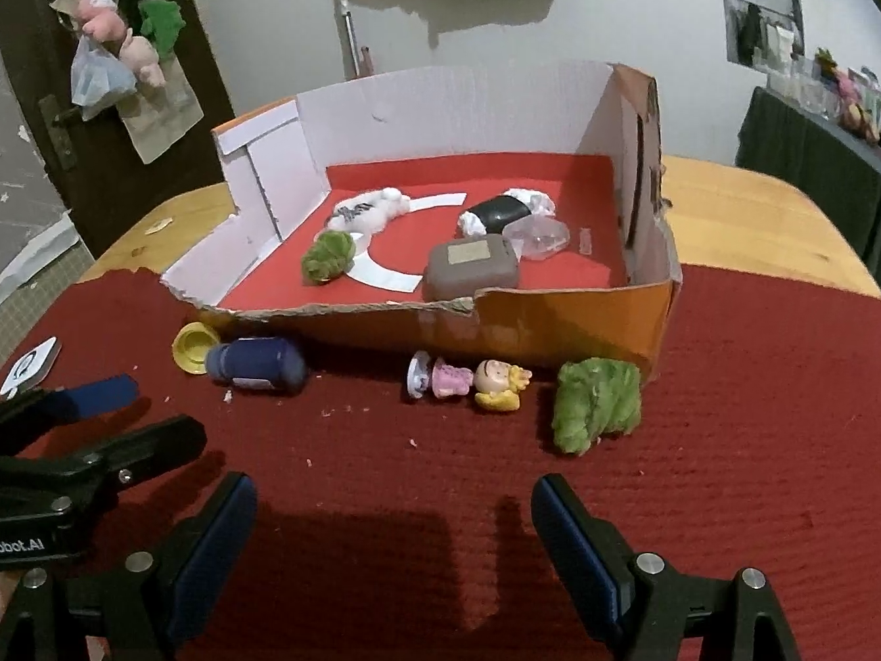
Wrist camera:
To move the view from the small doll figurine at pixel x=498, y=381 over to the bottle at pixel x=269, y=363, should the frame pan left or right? left
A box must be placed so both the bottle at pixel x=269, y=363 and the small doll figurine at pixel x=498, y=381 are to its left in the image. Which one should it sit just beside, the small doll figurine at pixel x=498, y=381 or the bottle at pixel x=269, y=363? the small doll figurine
